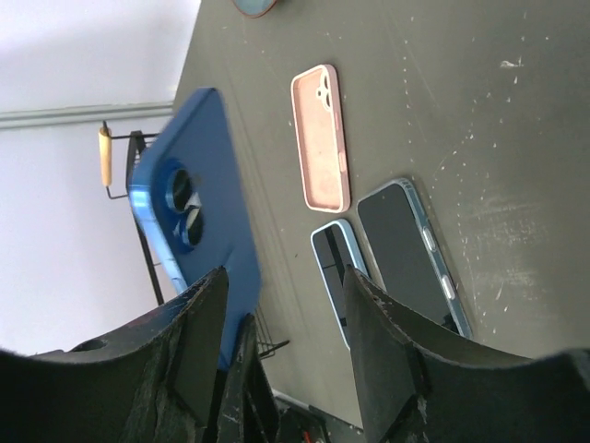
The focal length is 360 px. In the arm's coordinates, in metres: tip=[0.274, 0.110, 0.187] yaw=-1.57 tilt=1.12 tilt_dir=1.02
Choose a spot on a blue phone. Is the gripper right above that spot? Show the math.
Blue phone: at (185, 186)
Going straight down, the gripper lands at: (523, 208)
Offset right in the image ≈ -0.011 m
Offset up in the image ≈ 0.039 m
Image right, in the arm's axes = (cos(yaw), sin(yaw)) = (cos(-1.57), sin(-1.57)) = (0.001, -1.000)
Image up, in the arm's axes = (-sin(yaw), cos(yaw)) = (1.000, 0.001)
Move = offset right · image right + offset up · image up = -0.011 · (0.001, -1.000) + 0.039 · (1.000, 0.001) = (0.039, 0.011) m
Goal = tip + move = (0.274, 0.110) + (0.039, 0.011) = (0.313, 0.121) m
Distance to move = √(0.039² + 0.011²) = 0.041 m
Lined up (within 0.02 m)? 0.041 ≥ 0.02, so no
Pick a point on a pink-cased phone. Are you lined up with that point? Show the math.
Pink-cased phone: at (314, 88)
Going straight down, the gripper lands at: (523, 208)
Offset right in the image ≈ -0.235 m
Offset up in the image ≈ 0.066 m
Image right, in the arm's axes = (cos(yaw), sin(yaw)) = (cos(-1.57), sin(-1.57)) = (0.001, -1.000)
Image up, in the arm's axes = (-sin(yaw), cos(yaw)) = (1.000, 0.001)
Move = offset right · image right + offset up · image up = -0.235 · (0.001, -1.000) + 0.066 · (1.000, 0.001) = (0.066, 0.235) m
Goal = tip + move = (0.274, 0.110) + (0.066, 0.235) = (0.340, 0.345) m
Distance to move = √(0.066² + 0.235²) = 0.244 m
Lined up (within 0.02 m)? 0.244 ≥ 0.02, so no
